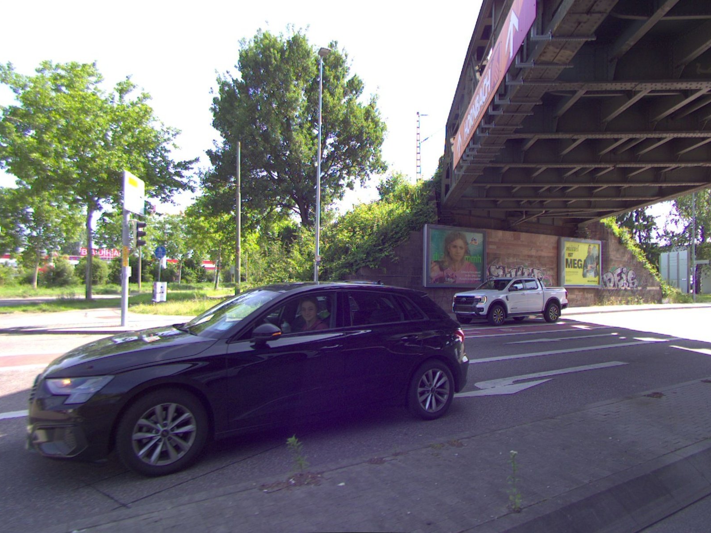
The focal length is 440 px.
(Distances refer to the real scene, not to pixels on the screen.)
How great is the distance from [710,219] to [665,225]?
399cm

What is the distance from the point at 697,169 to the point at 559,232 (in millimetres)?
9795

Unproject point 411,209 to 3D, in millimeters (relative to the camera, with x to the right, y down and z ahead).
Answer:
(2699, -2621, 20949)

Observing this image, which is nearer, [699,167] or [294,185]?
[699,167]

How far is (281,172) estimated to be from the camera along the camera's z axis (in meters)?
33.9

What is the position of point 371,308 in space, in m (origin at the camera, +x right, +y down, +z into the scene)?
(0.16, 0.42, 4.57)

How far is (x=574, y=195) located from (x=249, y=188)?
17540 millimetres

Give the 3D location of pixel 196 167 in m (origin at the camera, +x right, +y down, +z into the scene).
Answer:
(-10.22, -6.13, 28.28)

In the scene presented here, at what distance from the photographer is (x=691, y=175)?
53.6 feet

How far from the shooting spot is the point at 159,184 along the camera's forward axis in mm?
25276

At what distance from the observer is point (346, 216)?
874 inches

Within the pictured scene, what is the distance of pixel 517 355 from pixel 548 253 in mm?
18931

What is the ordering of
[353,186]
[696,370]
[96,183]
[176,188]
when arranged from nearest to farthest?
[696,370] → [96,183] → [176,188] → [353,186]

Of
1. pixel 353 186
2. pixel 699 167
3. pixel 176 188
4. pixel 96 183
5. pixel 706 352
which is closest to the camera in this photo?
pixel 706 352

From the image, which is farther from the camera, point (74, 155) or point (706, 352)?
point (74, 155)

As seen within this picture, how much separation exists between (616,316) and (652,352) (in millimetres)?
10965

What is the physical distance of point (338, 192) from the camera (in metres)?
32.1

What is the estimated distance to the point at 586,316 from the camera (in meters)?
19.0

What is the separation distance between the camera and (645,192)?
63.0 feet

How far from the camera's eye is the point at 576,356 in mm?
8185

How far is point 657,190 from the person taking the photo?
62.8ft

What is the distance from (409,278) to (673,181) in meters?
10.9

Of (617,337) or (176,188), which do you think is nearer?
(617,337)
